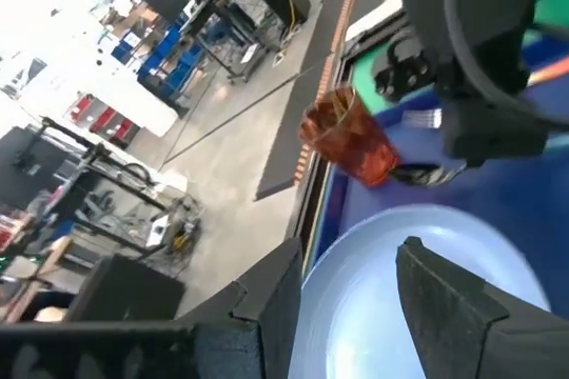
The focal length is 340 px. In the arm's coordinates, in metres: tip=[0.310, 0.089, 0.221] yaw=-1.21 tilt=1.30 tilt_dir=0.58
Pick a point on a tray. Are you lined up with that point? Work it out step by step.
Tray: pixel (564, 200)
Spot straight below the gripper: below the image
Error right in the image ≈ 0.088 m
Error up in the image ≈ 0.139 m
Image right, in the arm's axes = (cos(yaw), sin(yaw)) = (cos(-1.21), sin(-1.21)) = (0.353, -0.936)
Image up, in the arm's axes = (-sin(yaw), cos(yaw)) = (0.936, 0.353)
Move = error right · image right + error up · image up = 0.088 · (0.353, -0.936) + 0.139 · (0.936, 0.353) = (0.161, -0.033) m
New position = tip + move = (0.310, 0.089) + (0.161, -0.033) = (0.471, 0.056) m
Distance to move = √(0.161² + (-0.033)²) = 0.164 m
Lined up (within 0.02 m)? 0.164 ≥ 0.02, so no
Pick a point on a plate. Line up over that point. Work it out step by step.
Plate: pixel (353, 343)
Spot straight below the gripper: below the image
Error right in the image ≈ -0.138 m
Error up in the image ≈ 0.094 m
Image right, in the arm's axes = (cos(yaw), sin(yaw)) = (cos(-1.21), sin(-1.21)) = (0.353, -0.936)
Image up, in the arm's axes = (-sin(yaw), cos(yaw)) = (0.936, 0.353)
Move = error right · image right + error up · image up = -0.138 · (0.353, -0.936) + 0.094 · (0.936, 0.353) = (0.039, 0.162) m
New position = tip + move = (0.310, 0.089) + (0.039, 0.162) = (0.349, 0.251) m
Distance to move = √(0.039² + 0.162²) = 0.167 m
Lined up before moving (within 0.02 m)? 0.167 ≥ 0.02, so no
